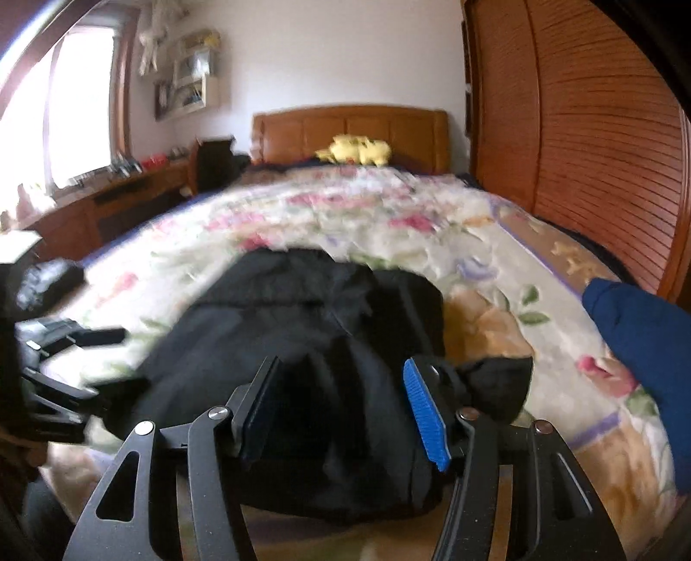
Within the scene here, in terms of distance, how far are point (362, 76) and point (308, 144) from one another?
64.6 centimetres

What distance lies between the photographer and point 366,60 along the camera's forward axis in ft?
4.692

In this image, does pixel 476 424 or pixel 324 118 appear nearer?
pixel 476 424

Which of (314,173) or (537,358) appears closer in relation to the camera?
(537,358)

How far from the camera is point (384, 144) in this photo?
1.514 meters

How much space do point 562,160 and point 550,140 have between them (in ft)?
0.329

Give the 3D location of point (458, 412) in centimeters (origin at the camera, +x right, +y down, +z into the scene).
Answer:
(3.6, 4.0, 7.4)

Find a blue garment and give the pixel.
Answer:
(639, 328)

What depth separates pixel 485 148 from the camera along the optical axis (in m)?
1.150

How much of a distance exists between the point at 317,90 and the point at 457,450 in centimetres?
207.2

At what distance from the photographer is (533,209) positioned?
2.416 feet

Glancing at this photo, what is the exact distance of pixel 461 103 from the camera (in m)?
1.498

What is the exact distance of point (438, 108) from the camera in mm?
1542

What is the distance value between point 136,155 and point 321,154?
56.56 inches

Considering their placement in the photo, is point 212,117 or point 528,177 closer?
point 528,177

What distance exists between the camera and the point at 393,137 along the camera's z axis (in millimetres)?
1636

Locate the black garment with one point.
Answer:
(302,345)

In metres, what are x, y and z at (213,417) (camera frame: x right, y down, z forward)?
(-0.040, 0.040, 0.069)

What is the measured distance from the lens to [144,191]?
4.213 feet

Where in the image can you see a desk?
(108, 203)
